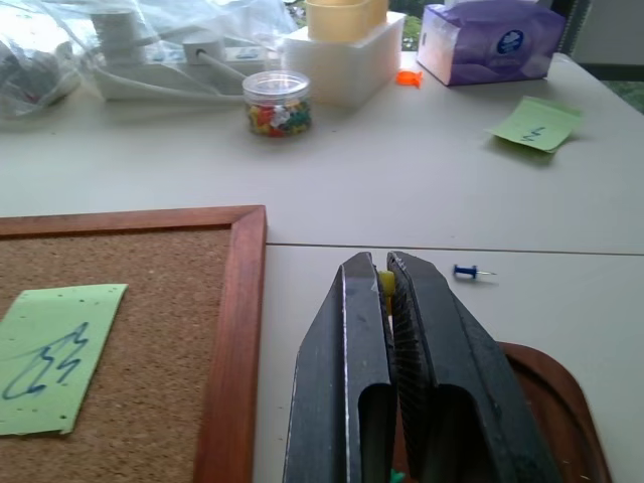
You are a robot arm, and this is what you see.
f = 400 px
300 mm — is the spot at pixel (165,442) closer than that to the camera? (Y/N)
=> Y
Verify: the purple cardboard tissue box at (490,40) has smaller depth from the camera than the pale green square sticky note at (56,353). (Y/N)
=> N
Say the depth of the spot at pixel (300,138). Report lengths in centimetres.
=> 35.0 cm
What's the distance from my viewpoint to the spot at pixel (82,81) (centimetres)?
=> 44.3 cm
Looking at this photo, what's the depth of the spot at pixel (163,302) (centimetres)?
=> 19.7 cm
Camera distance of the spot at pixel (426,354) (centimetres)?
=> 6.3 cm
